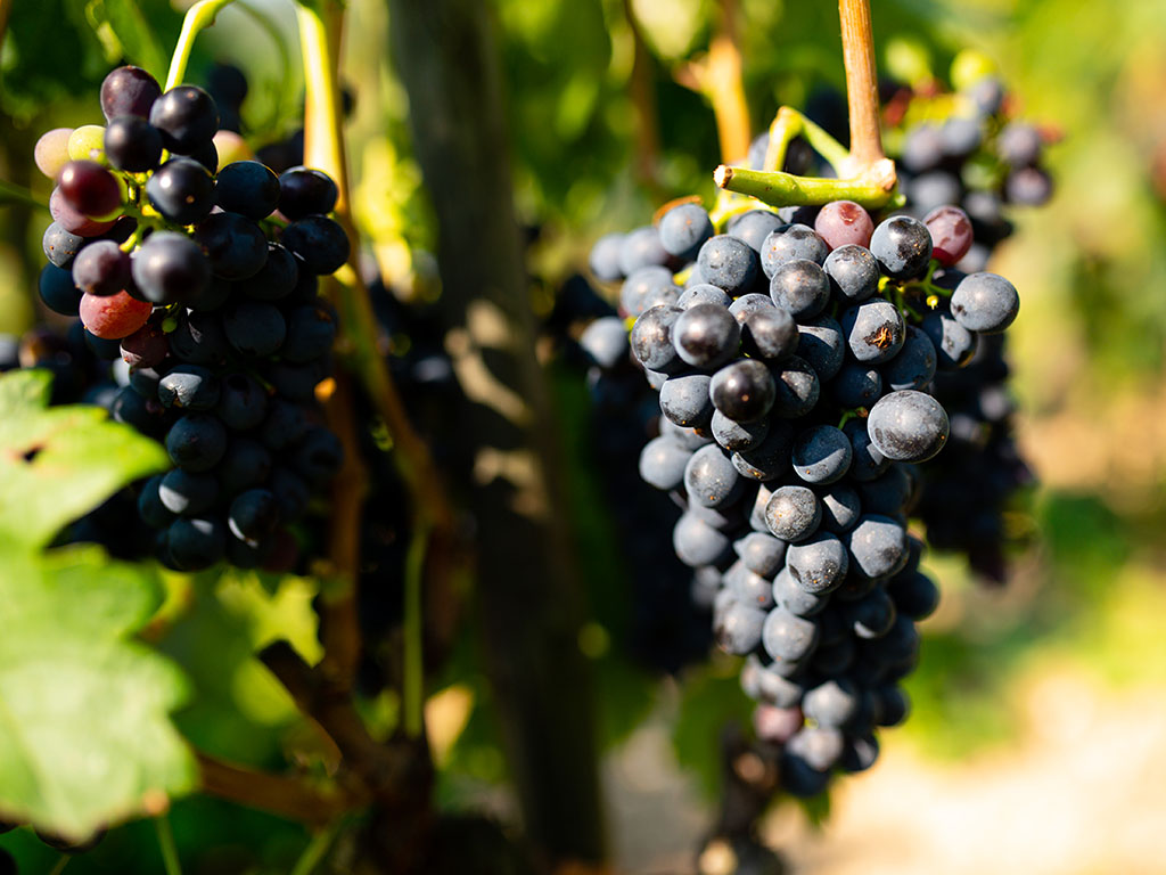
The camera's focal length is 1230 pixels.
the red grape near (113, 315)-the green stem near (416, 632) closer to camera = The red grape.
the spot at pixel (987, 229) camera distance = 32 centimeters.
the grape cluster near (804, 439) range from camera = 26 centimeters.
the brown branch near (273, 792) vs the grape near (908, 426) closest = The grape.
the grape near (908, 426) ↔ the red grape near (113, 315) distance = 16 centimeters.
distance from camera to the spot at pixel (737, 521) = 27 centimeters.
